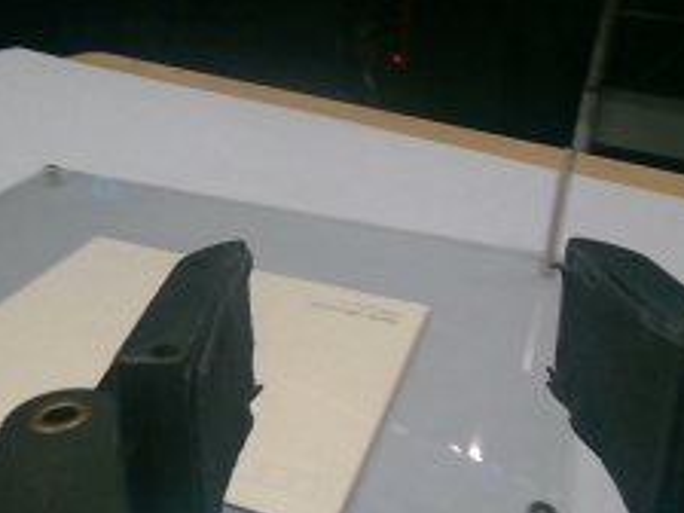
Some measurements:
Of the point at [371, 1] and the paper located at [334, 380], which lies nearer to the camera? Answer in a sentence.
The paper located at [334, 380] is closer to the camera.
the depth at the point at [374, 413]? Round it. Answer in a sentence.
I'd estimate 0.25 metres.
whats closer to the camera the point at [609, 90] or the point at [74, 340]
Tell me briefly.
Closer: the point at [74, 340]
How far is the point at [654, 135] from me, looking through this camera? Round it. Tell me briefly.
About 1.68 metres.
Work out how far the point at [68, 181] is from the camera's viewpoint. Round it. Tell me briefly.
Estimated at 0.43 metres.
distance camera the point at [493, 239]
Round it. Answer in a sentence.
I'd estimate 0.38 metres.
